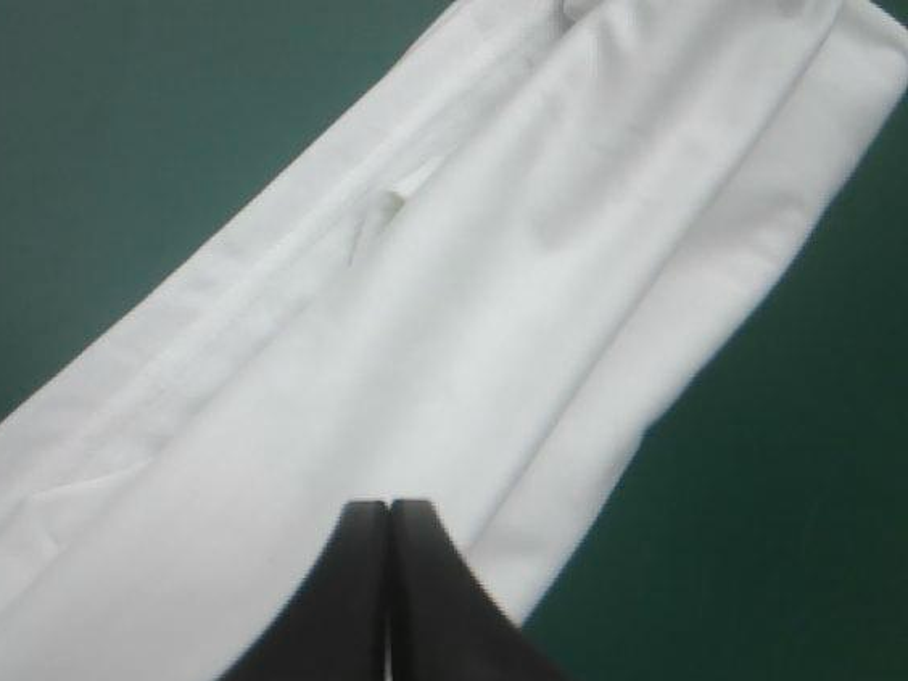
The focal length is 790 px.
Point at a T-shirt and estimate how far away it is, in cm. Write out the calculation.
Position in the image: (409, 308)
Edge pixels: (229, 224), (554, 577)
Size in pixels = sqrt((554 - 229)^2 + (577 - 224)^2) = 480 px
Real size ≈ 14.6 cm
Distance = focal length * real size / size in pixels = 790 * 14.6 / 480 = 24.0 cm
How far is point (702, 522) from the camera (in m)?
0.27
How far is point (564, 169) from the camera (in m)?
0.27
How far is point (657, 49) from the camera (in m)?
0.29
